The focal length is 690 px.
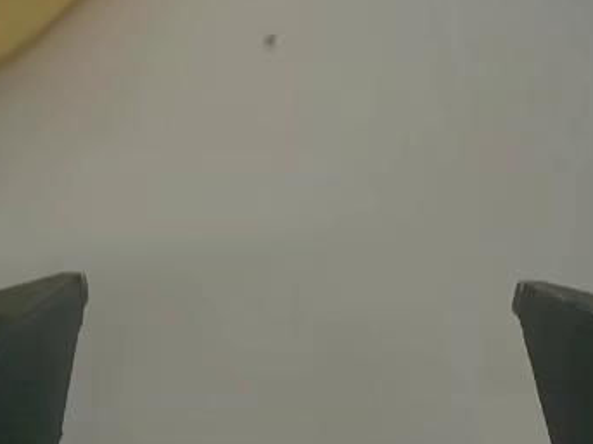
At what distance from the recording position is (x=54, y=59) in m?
0.205

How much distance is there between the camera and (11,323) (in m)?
0.070

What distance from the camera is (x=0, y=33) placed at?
20.5 centimetres

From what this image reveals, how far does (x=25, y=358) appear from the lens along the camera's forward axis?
7.4 centimetres

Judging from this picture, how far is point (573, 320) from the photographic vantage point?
0.084 m

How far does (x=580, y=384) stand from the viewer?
83mm
